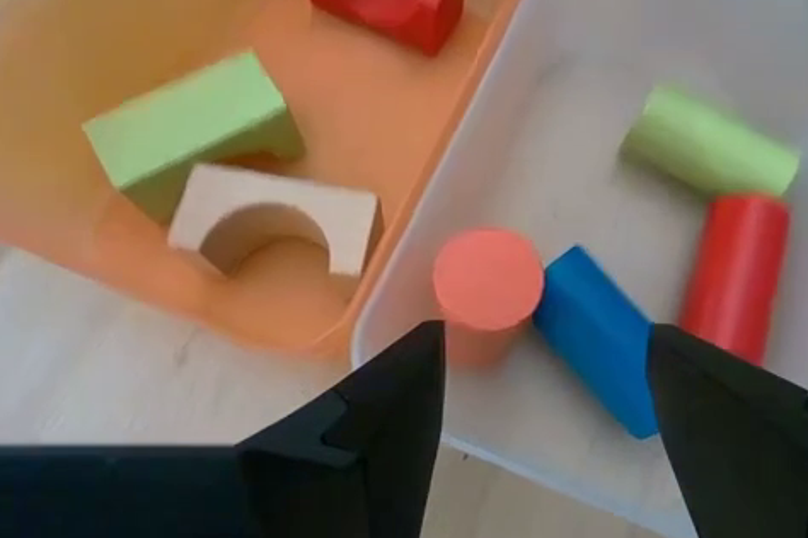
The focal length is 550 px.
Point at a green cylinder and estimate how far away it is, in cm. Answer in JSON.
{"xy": [708, 142], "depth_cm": 21.0}
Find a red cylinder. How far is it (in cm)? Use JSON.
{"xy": [735, 274], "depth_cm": 18.7}
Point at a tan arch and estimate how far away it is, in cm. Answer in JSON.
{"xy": [270, 223], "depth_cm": 18.8}
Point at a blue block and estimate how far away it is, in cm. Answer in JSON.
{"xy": [602, 336], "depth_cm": 17.3}
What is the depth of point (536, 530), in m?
0.178
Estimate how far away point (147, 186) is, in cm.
17.9
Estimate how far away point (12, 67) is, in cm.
15.7
